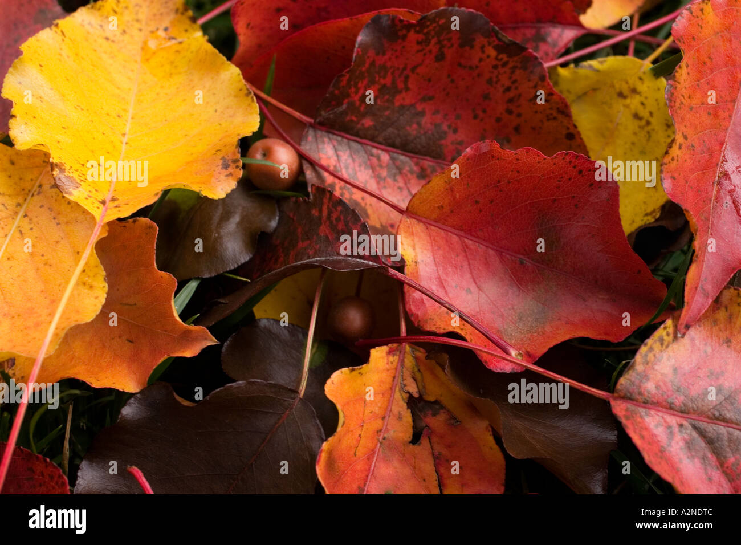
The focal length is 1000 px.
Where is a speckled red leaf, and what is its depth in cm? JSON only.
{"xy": [431, 106], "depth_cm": 23.0}
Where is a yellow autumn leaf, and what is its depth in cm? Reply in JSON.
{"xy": [622, 127], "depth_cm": 23.9}
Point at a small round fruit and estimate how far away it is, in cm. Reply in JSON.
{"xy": [269, 171], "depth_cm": 23.1}
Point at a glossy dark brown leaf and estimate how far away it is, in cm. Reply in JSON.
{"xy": [208, 443], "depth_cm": 20.5}
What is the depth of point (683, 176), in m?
0.200
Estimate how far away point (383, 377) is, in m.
0.211
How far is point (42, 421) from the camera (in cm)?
23.0
